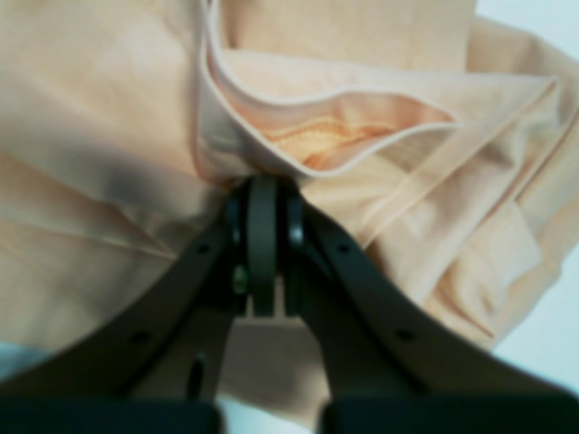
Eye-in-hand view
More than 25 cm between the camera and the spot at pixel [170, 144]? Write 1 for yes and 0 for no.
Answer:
0
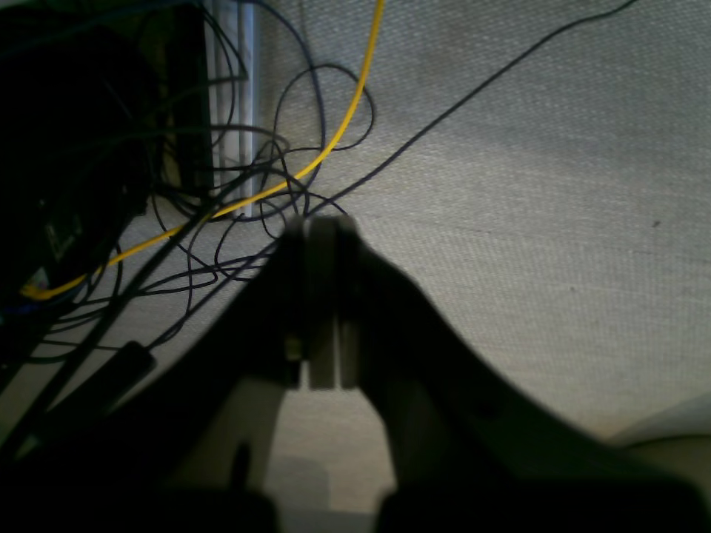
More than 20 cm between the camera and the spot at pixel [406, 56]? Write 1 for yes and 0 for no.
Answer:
1
